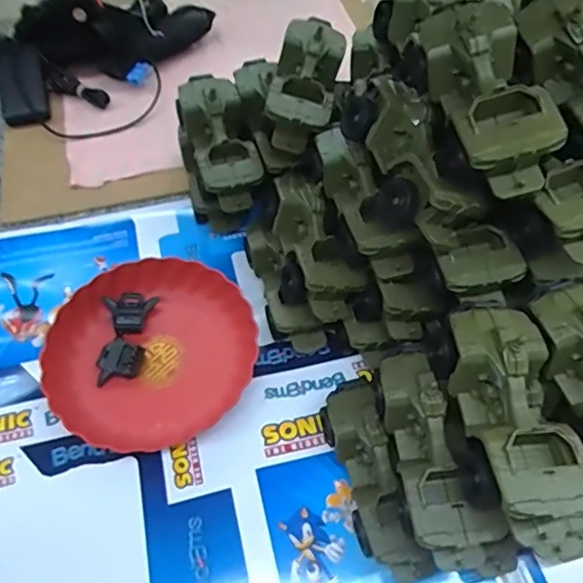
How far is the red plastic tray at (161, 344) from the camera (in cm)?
65.6
